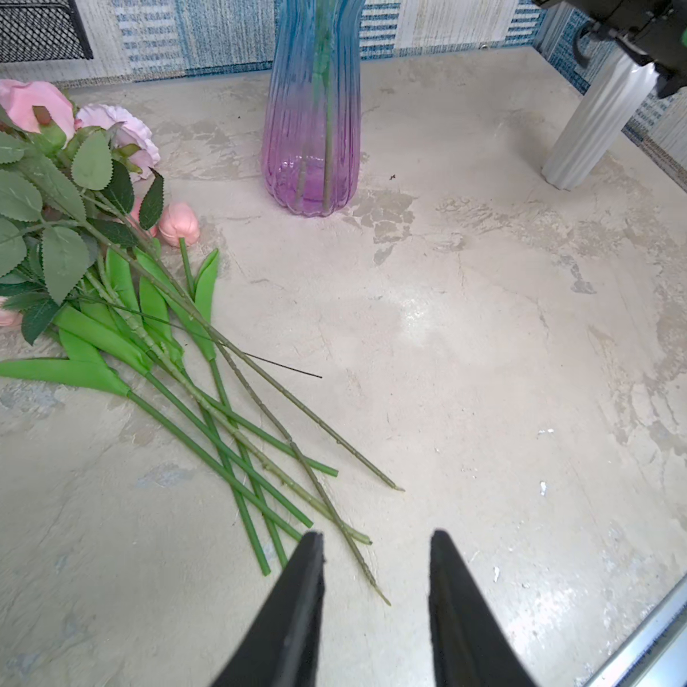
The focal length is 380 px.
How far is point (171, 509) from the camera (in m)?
0.27
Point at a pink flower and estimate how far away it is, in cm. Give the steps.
Location: (22, 96)
Endpoints: (27, 131), (39, 81)
Span in pixels = √((39 − 27)² + (131 − 81)²) = 51 px
Actual span ≈ 3.7 cm
Distance from the camera = focal length × actual span / span in pixels = 380 × 3.7 / 51 = 27.6 cm
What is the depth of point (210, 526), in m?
0.27
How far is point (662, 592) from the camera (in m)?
0.31
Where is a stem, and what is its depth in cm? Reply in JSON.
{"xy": [166, 423], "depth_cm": 29.4}
